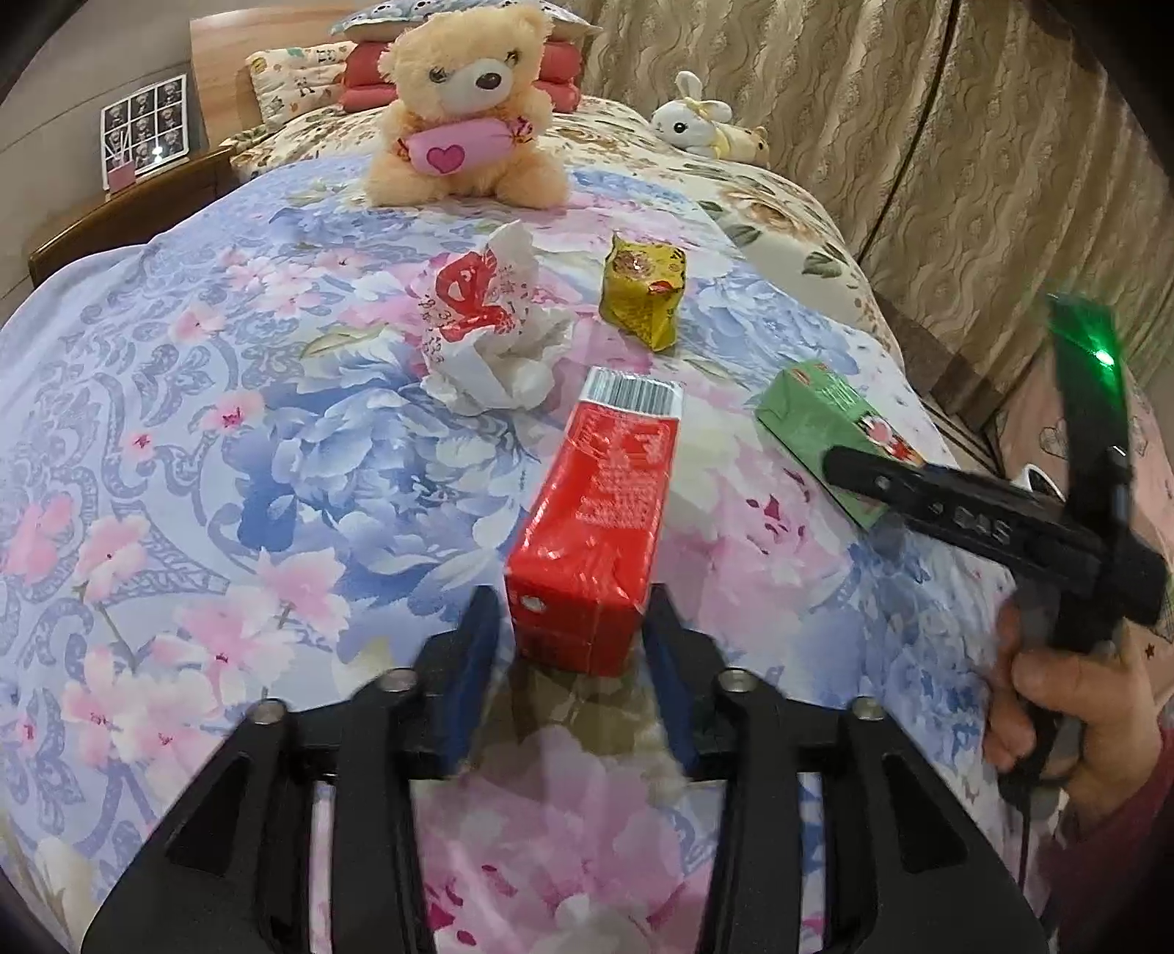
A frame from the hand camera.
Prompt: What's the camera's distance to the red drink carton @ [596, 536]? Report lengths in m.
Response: About 0.102m.

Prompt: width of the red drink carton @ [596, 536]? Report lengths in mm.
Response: About 31mm.

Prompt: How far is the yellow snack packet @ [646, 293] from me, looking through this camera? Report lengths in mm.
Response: About 221mm.

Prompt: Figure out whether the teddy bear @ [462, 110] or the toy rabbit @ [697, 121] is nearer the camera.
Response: The teddy bear.

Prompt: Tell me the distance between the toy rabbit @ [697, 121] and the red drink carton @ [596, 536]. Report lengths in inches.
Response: About 40.4in.

